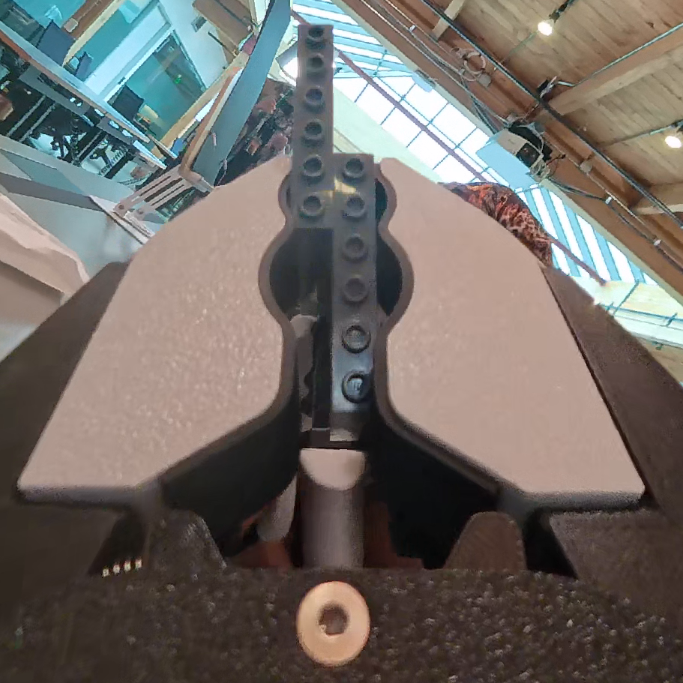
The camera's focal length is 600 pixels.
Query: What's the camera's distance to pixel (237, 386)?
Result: Around 77 mm.
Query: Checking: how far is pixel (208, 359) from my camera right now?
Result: Around 80 mm.
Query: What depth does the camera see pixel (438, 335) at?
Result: Around 83 mm.
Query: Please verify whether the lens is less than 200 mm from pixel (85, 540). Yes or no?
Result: Yes.
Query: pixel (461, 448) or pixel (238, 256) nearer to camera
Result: Pixel (461, 448).
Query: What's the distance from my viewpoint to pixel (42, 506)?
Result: Around 66 mm.
